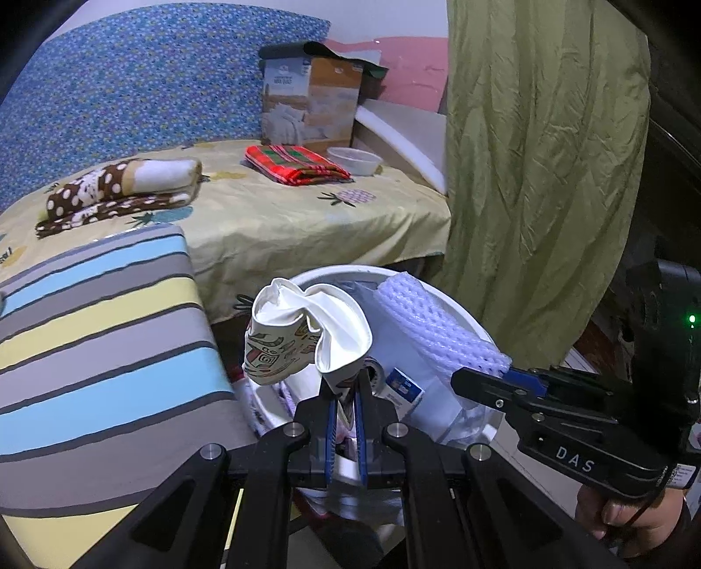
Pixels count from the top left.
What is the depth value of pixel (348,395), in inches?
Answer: 4.1 in
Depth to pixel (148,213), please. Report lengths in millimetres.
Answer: 479 mm
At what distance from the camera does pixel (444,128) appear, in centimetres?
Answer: 80.3 cm
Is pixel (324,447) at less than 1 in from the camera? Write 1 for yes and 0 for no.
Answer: 0
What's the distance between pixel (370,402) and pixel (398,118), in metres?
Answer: 1.228 m
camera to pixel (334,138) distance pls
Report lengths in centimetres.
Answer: 106.6 cm
